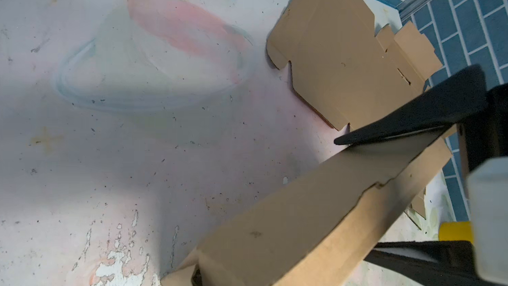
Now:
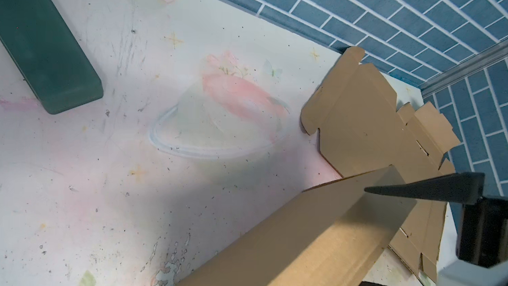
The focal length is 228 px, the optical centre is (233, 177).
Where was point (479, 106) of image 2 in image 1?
[462, 20]
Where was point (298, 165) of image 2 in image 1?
[270, 108]
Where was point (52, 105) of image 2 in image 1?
out of view
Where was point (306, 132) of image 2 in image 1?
[275, 66]
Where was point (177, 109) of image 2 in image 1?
[93, 46]
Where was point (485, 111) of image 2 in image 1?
[468, 26]
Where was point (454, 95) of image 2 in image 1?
[434, 12]
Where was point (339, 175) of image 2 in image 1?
[317, 116]
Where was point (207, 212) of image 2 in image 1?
[158, 180]
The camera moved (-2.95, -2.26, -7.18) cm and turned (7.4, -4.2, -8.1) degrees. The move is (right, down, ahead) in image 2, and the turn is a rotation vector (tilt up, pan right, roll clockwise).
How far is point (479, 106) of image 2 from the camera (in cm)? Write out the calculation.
Match in image 1: (462, 20)
Lens distortion: small, but non-square pixels can throw off triangulation
Depth by eye ≈ 66.5 cm
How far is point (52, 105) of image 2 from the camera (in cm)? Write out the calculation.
Match in image 1: out of view, so can't triangulate
Depth by eye ≈ 26.4 cm
